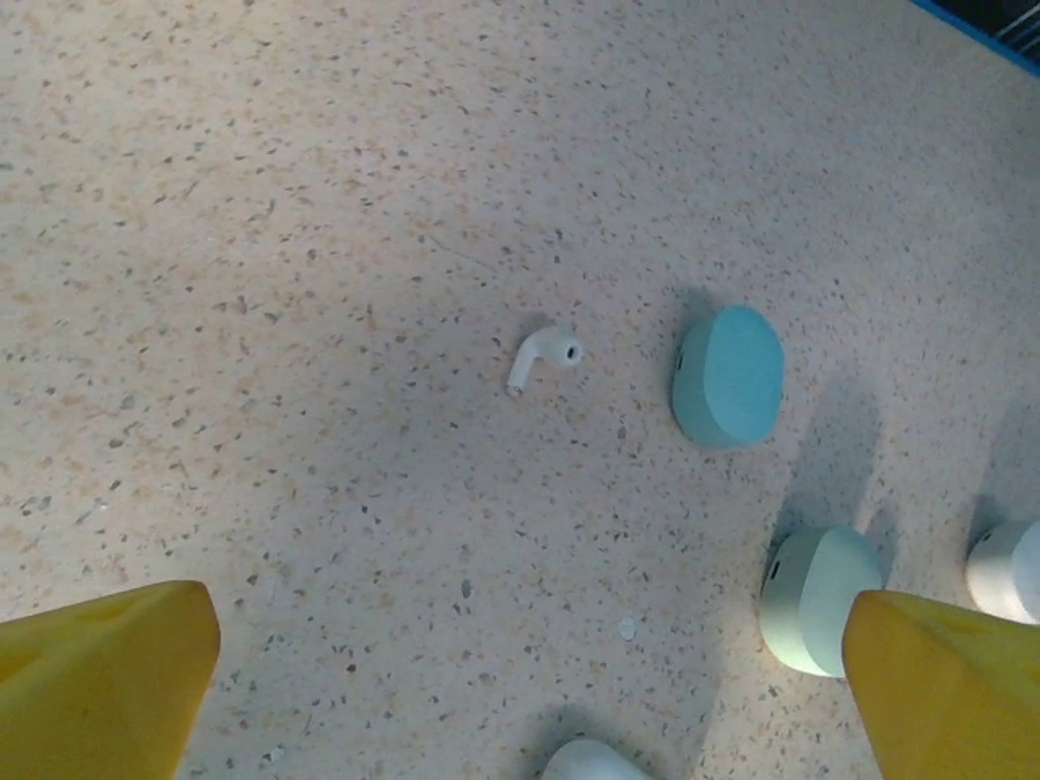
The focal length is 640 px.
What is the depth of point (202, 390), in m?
0.183
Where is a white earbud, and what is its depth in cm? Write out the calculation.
Pixel: (554, 345)
Endpoints: (510, 371), (575, 337)
Size in pixels = sqrt((575 - 510)**2 + (371 - 337)**2) = 73 px
Real size ~ 2.7 cm
Depth = focal length * real size / size in pixels = 640 * 2.7 / 73 = 23.7 cm
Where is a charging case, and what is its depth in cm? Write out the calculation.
Pixel: (821, 567)
Endpoints: (786, 665), (846, 526)
Size in pixels = sqrt((846 - 786)**2 + (665 - 526)**2) = 151 px
Real size ~ 5.9 cm
Depth = focal length * real size / size in pixels = 640 * 5.9 / 151 = 25.0 cm
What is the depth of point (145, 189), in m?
0.190
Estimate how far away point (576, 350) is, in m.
0.223
